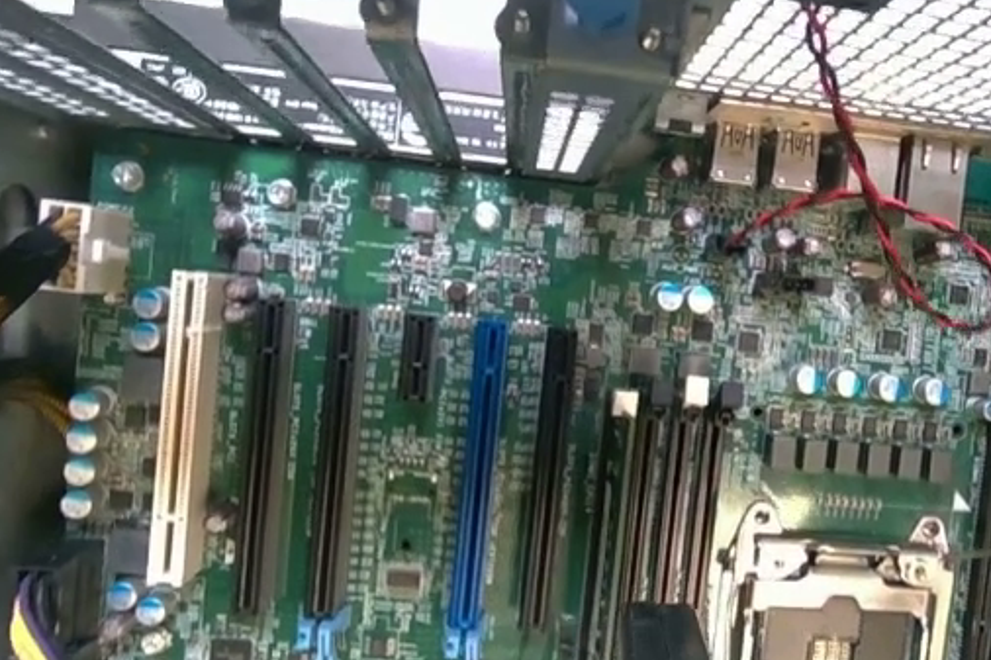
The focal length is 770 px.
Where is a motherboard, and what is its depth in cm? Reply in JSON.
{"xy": [418, 416], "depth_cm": 22.9}
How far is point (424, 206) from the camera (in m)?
0.226
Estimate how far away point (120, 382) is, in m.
0.215
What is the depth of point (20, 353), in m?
0.201
